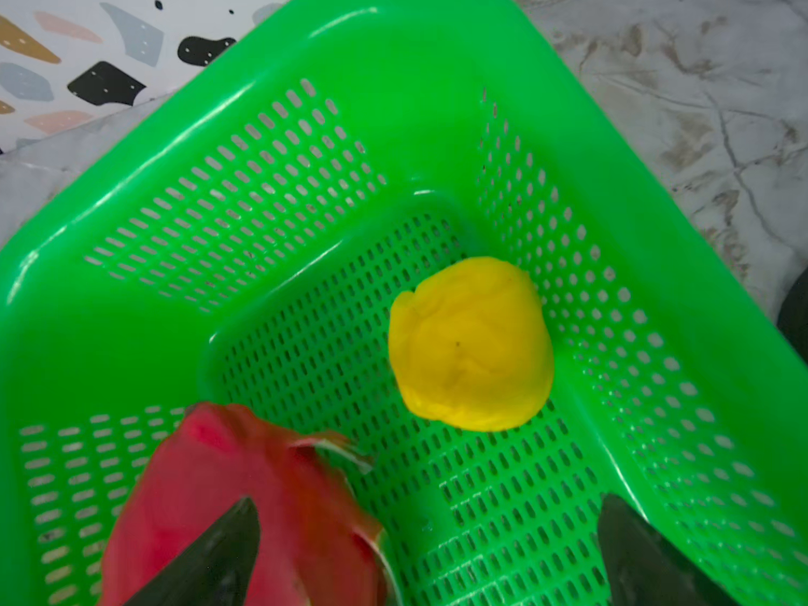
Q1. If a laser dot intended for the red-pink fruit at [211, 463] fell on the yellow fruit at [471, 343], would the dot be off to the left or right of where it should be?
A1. right

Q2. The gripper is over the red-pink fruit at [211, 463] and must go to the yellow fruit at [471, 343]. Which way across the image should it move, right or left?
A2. right

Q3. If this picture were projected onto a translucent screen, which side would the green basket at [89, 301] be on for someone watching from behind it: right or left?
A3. right

